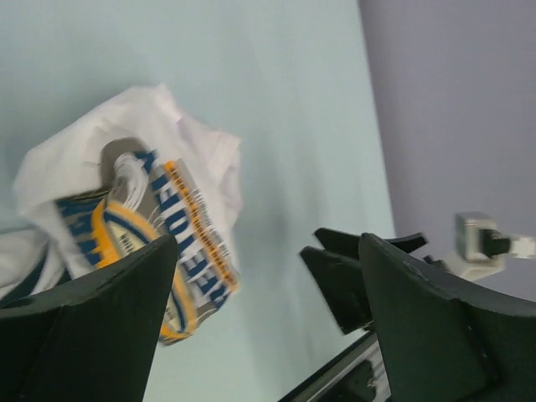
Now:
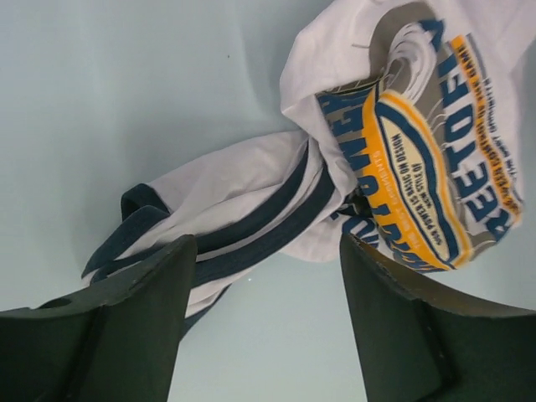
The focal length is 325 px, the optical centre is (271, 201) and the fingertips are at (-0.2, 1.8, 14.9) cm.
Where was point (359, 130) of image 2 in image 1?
[91, 232]
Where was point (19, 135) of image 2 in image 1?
out of view
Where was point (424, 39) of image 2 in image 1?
[137, 165]
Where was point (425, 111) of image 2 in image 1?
[146, 215]
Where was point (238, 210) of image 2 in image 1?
out of view
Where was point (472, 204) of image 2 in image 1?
[198, 282]
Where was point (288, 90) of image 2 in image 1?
[23, 196]
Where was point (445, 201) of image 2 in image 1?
[177, 282]
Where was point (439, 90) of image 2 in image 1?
[154, 200]
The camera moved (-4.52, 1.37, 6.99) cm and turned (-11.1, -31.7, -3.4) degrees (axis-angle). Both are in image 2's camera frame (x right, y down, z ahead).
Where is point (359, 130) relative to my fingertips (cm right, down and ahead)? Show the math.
Match in image 1: (91, 232)
Lens distortion: small
With the camera's turn undone = (91, 232) rotated by (11.1, 31.7, 3.4) degrees = (287, 163)
Shift in x = 287 - 359 = -72 px
Pixels from centre = 287 - 271 = 16 px
Depth = (focal length · move right - pixels from centre · move ahead) / shift = (325 · (-4.52) - 16 · 6.99) / (-72) = (-1469 - 111.84) / (-72) = -1580.84 / (-72) = 22.0 cm
Right of the camera = (x - centre x) · depth / focal length = (359 - 271) · 22.0 / 325 = 6.0 cm
Down from the camera = (y - centre y) · depth / focal length = (130 - 201) · 22.0 / 325 = -4.8 cm
Offset = (right, down, depth) - fingertips = (6.0, -4.8, 22.0) - (-0.2, 1.8, 14.9) = (6.2, -6.6, 7.1) cm
Is that point where the fingertips would close? no
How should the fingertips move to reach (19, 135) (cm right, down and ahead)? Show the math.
Match in image 1: out of view, so can't triangulate
Estimated depth ≈ 23.5 cm
Right of the camera ≈ -18.6 cm
Down from the camera ≈ -4.8 cm
Offset = (right, down, depth) - fingertips = (-18.6, -4.8, 23.5) - (-0.2, 1.8, 14.9) = (-18.4, -6.6, 8.6) cm
Is that point where the fingertips would close? no
